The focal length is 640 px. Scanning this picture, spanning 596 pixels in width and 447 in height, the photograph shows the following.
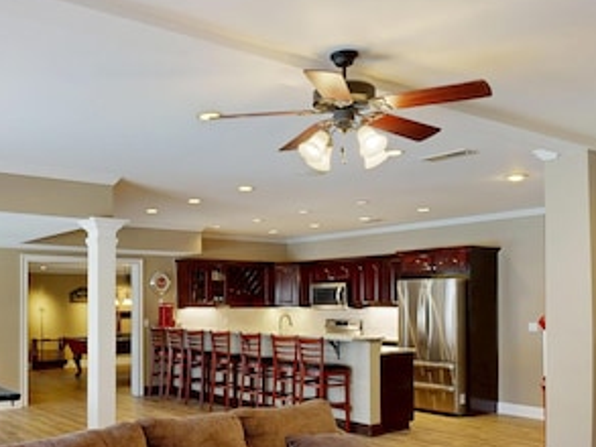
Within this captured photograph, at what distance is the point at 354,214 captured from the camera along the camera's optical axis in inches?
327

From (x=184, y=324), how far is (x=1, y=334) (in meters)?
3.13

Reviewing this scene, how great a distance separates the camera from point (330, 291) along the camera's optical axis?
1021 cm

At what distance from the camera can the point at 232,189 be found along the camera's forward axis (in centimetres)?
629

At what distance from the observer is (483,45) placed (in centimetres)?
307

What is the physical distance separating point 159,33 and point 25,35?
22.6 inches

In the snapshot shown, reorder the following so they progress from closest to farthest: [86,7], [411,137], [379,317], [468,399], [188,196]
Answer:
[86,7] → [411,137] → [188,196] → [468,399] → [379,317]

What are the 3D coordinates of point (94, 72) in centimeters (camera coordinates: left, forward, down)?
(98, 304, -72)

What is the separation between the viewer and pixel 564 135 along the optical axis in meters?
4.66

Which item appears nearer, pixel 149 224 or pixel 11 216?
pixel 11 216

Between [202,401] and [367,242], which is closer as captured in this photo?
[202,401]

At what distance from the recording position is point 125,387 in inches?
402

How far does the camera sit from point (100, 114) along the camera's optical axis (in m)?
3.69

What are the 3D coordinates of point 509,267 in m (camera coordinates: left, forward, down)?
(-2.56, 8.58, 0.59)

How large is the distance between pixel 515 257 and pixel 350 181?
3.36m

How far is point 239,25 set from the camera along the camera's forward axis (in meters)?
2.70

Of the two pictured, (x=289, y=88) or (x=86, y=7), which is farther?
(x=289, y=88)

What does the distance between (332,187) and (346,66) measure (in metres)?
3.31

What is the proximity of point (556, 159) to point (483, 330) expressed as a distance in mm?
3817

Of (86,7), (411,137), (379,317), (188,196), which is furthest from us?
(379,317)

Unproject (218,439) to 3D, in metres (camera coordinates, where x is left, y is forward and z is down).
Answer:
(0.36, 2.83, 0.99)

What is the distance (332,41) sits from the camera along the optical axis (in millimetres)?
2908

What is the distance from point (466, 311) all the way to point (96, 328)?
4.81 m
